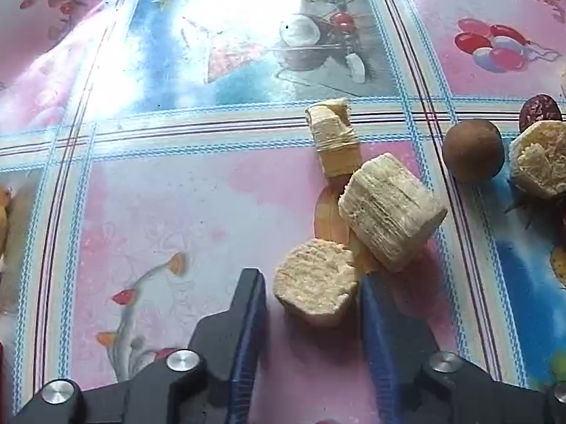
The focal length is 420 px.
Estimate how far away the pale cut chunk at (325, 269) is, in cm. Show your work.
Real size ≈ 2.5 cm
Opposite edges: (296, 315), (342, 243)
Size in the image = √((342 - 296)² + (315 - 243)²) = 85 px
Distance = focal length × real size / size in the image = 420 × 2.5 / 85 = 12.4 cm
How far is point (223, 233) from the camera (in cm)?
13.8
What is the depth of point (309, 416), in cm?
10.9
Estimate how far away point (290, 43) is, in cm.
18.4
